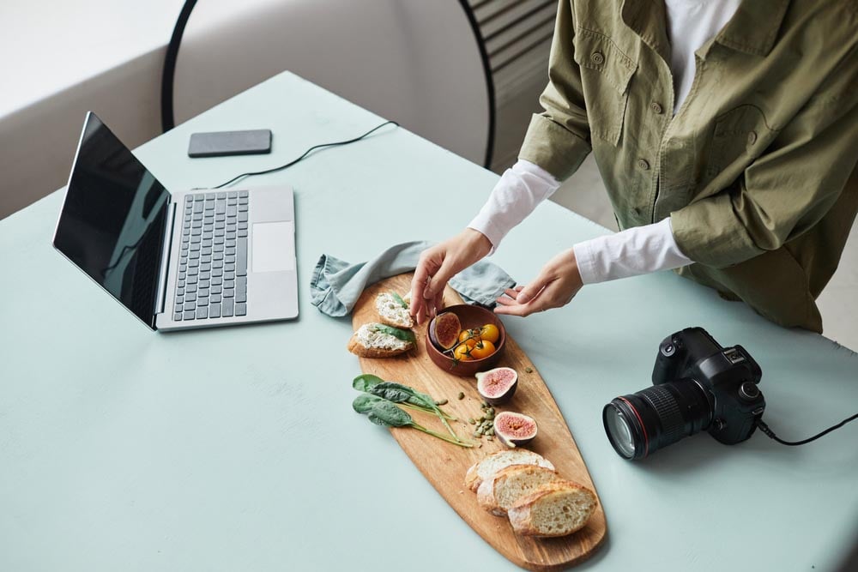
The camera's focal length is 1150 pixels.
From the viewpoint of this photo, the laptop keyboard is 1.82 m away.
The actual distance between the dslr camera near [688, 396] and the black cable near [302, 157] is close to 0.87 m.
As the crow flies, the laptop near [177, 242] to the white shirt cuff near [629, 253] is 0.73 m.
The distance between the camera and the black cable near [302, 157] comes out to 2.04 m.
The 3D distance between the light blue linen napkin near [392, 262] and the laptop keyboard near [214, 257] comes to 0.29 m.
